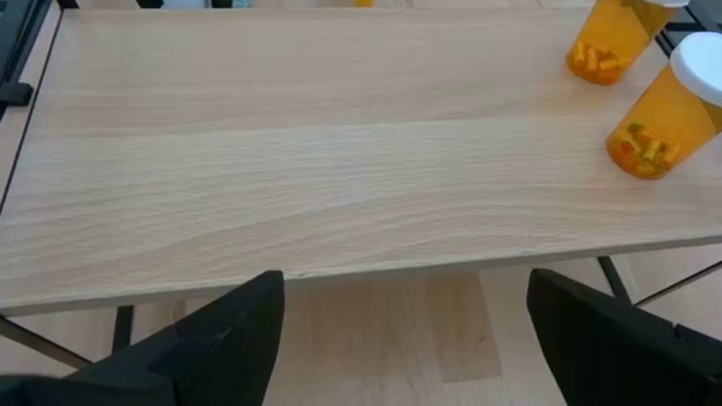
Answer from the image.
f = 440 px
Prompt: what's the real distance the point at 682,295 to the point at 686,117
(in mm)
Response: 235 mm

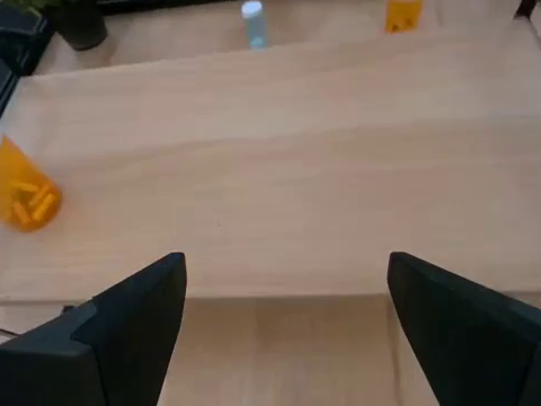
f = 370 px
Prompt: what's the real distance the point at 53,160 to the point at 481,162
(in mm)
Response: 282 mm

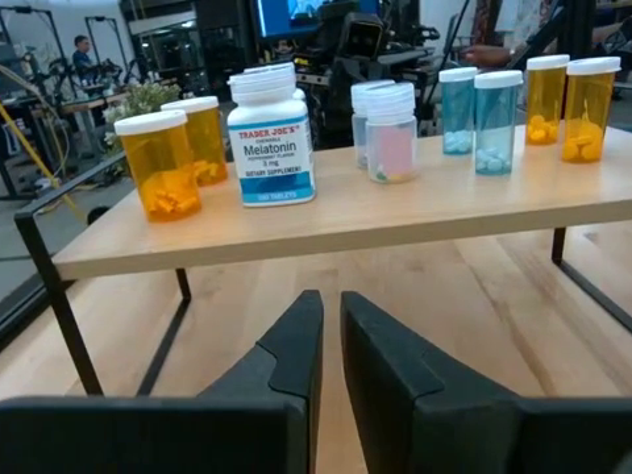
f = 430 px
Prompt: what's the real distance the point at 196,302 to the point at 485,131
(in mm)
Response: 326 mm

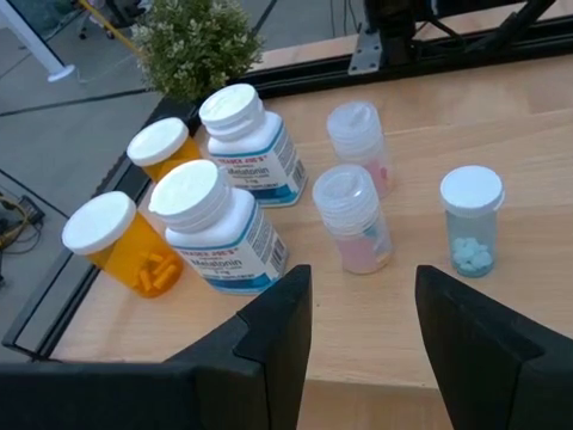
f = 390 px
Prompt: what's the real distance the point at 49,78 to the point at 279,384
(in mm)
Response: 4978 mm

